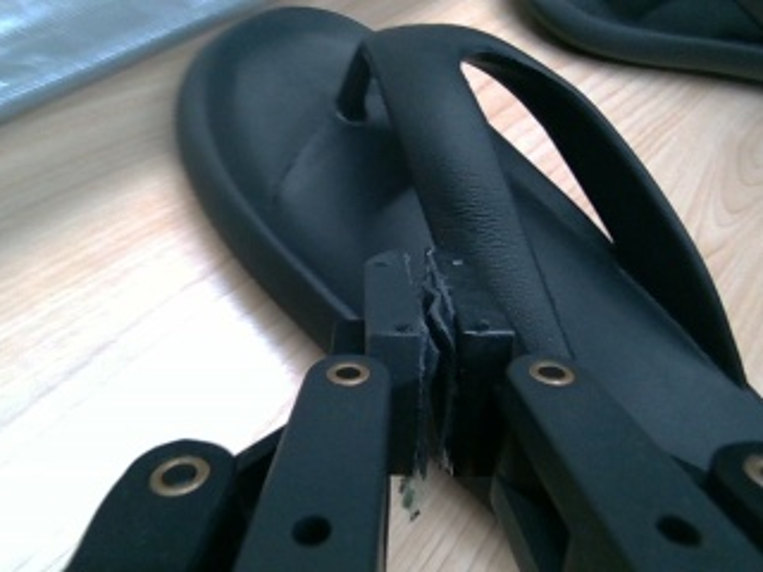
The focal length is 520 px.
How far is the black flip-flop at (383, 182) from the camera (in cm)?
17.1
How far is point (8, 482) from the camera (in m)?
0.127
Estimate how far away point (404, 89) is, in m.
0.149
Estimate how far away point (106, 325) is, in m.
0.151
